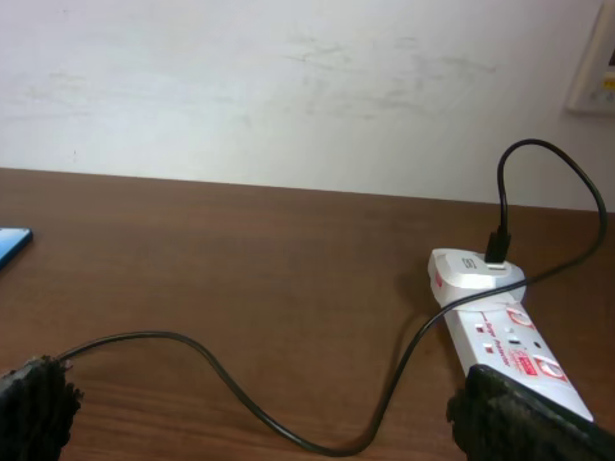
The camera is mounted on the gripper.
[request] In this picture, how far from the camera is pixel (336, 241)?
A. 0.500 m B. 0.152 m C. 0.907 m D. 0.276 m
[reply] A. 0.500 m
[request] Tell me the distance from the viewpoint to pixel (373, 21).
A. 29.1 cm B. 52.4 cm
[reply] B. 52.4 cm
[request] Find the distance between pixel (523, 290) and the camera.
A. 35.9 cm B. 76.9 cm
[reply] A. 35.9 cm
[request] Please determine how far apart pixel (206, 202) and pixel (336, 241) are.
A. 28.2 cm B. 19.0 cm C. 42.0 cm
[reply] B. 19.0 cm
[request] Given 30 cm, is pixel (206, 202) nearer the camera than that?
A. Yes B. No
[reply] B. No
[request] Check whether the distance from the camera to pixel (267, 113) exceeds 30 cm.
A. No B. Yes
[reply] B. Yes
